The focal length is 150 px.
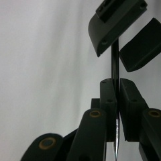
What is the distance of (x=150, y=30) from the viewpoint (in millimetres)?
101

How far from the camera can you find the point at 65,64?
0.559ft

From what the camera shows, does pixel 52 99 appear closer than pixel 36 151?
No

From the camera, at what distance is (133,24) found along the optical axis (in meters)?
0.176

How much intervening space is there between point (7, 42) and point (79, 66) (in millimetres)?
82

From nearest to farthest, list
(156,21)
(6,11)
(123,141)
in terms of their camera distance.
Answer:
(156,21), (123,141), (6,11)

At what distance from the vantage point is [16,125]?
163mm

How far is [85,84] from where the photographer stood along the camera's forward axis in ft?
0.549

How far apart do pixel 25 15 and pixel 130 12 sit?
0.143m

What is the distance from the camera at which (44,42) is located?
0.174 metres

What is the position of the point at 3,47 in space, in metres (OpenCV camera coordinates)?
(-0.082, -0.035, 0.173)

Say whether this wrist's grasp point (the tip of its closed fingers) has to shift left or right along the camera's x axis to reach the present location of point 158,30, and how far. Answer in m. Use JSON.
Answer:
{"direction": "right", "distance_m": 0.028}

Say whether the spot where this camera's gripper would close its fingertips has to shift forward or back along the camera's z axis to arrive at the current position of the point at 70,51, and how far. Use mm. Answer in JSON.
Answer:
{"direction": "forward", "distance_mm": 62}

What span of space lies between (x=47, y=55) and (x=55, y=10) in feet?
0.182

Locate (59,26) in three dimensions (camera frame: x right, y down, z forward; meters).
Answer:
(-0.024, -0.063, 0.176)

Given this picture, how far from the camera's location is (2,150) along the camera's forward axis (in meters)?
0.160

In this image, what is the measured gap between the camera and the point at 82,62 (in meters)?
0.170

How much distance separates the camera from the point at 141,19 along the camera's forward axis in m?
0.178

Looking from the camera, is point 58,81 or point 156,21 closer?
point 156,21

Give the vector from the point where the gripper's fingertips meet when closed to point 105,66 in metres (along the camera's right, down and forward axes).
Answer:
(0.001, -0.025, 0.059)

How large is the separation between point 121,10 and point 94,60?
0.100m

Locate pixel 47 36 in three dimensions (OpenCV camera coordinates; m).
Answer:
(-0.036, -0.050, 0.174)

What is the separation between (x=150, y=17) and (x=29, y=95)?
175mm

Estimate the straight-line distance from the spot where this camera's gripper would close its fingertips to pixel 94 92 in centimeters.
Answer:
5.7

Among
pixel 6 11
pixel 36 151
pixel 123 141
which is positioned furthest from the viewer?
pixel 6 11

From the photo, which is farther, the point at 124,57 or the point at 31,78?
the point at 31,78

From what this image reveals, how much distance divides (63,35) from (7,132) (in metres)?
0.120
